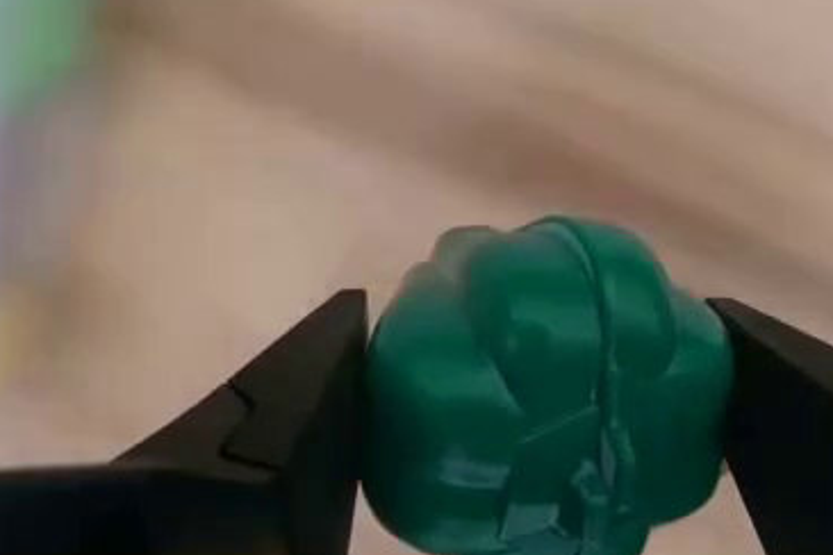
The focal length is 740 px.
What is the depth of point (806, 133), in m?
0.179
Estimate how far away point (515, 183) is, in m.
0.195
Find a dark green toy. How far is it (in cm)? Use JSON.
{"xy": [554, 365], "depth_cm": 7.8}
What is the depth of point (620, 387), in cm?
7.9
